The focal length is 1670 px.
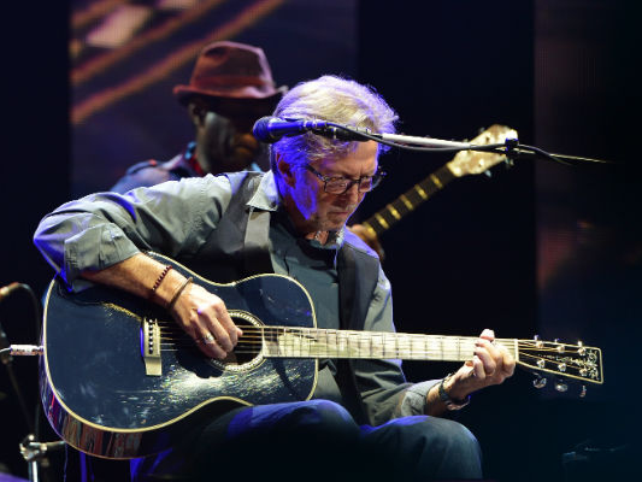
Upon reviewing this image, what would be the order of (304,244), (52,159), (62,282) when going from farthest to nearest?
(52,159) → (304,244) → (62,282)

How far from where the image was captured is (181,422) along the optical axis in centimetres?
453

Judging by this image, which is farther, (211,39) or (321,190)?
(211,39)

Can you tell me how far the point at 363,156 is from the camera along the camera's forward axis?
205 inches

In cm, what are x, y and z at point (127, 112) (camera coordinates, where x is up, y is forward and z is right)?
(71, 923, -107)

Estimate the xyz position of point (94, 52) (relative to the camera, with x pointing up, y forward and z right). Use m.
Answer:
(1.03, 9.09, -1.23)

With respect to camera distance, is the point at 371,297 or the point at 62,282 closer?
the point at 62,282

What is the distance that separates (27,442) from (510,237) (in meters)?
3.15

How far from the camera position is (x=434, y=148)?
4528mm

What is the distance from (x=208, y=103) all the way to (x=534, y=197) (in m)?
1.82

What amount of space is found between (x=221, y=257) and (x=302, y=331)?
0.34 metres

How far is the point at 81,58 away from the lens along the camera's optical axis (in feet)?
29.7

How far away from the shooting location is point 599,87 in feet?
29.6

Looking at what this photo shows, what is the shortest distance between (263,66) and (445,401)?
4013 millimetres

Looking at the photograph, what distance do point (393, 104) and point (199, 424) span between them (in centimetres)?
491

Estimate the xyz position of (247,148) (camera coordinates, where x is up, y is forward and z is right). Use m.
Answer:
(0.49, 8.94, -0.39)

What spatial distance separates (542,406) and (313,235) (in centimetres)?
349

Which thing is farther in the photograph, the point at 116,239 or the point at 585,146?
the point at 585,146

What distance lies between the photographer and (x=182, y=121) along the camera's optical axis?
31.1 ft

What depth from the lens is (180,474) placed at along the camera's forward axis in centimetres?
439

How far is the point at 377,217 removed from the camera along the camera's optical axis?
8.73 m

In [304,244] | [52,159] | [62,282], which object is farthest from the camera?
[52,159]

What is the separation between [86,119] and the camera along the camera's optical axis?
905 centimetres
